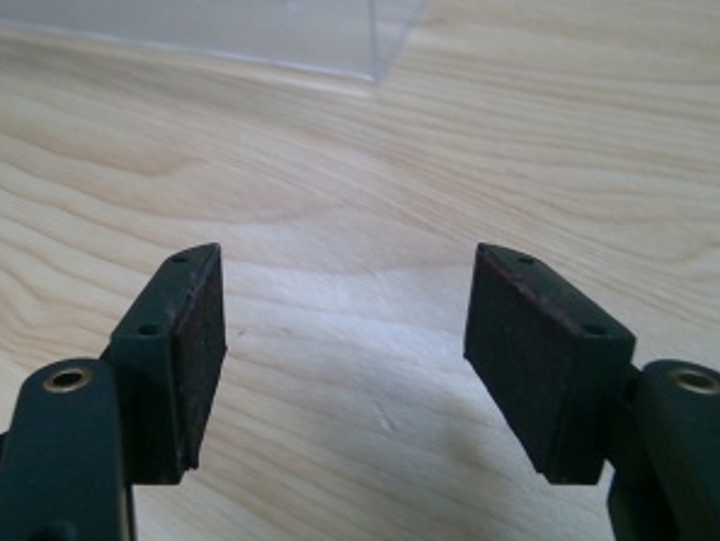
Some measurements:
Tell which is farther away: the spot at pixel column 706, row 403 or the spot at pixel column 369, row 52. Return JSON.
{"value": "spot at pixel column 369, row 52"}
am i right that the spot at pixel column 270, row 202 is further from camera than the spot at pixel column 633, row 326
Return JSON.
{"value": true}
depth from camera for the spot at pixel column 633, row 297
(in inches) Return JSON.
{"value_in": 5.6}
Of the spot at pixel column 609, row 20 and the spot at pixel column 219, row 530, which has the smaller depth? Return JSON.
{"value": "spot at pixel column 219, row 530"}
For the log: distance between the spot at pixel column 633, row 326 and the spot at pixel column 219, row 530? (in inches) Return JSON.
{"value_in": 4.4}
